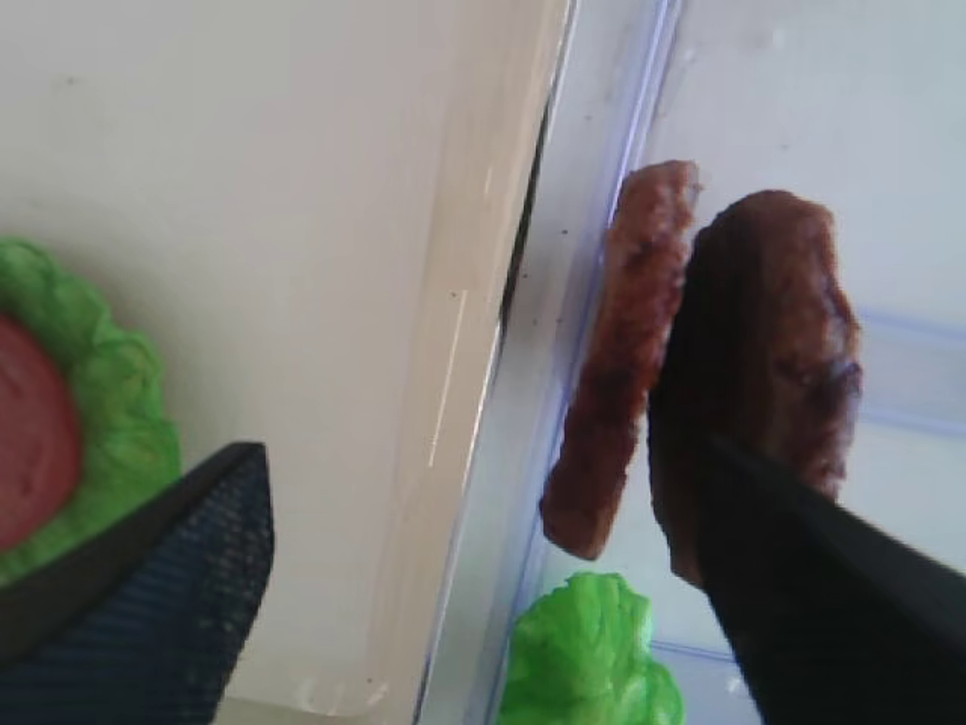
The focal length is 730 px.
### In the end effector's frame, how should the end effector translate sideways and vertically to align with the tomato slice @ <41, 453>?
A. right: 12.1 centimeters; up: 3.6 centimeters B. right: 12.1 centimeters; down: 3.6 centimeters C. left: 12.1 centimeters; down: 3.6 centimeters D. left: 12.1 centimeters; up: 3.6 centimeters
C

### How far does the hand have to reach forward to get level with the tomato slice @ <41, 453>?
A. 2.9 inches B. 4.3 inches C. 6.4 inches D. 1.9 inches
A

